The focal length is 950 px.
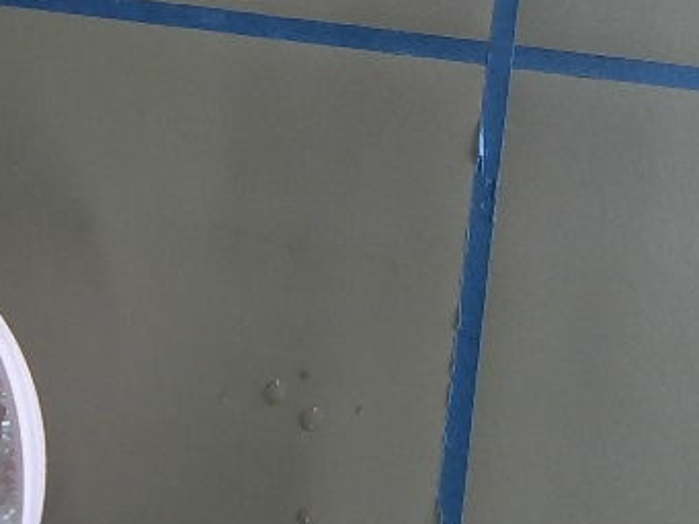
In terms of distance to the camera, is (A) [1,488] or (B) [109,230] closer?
(A) [1,488]

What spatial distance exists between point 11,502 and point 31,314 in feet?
0.255

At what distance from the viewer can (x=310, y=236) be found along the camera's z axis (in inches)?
15.08

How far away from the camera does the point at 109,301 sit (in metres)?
0.384

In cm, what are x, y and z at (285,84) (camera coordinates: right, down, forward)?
(-2.6, -7.3, 38.8)

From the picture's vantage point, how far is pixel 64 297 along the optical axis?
384 millimetres

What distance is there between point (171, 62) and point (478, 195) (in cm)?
13.8

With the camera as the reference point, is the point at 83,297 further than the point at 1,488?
Yes

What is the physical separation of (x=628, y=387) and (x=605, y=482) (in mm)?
37

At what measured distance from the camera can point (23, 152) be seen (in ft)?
1.276

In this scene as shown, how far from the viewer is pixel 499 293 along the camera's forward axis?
0.379 m

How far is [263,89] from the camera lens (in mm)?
388

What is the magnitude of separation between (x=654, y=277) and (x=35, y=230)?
0.818 ft

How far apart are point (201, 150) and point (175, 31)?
0.052 m

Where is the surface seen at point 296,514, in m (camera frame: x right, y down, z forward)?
(-0.020, 0.097, 0.376)

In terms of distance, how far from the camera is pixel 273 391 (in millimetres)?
379

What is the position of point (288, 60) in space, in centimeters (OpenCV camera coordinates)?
(-2.6, -8.4, 38.8)

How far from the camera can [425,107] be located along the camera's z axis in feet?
1.264

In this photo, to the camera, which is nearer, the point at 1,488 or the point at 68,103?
the point at 1,488

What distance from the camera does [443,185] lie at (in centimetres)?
38.3

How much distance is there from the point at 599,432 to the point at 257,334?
0.140m
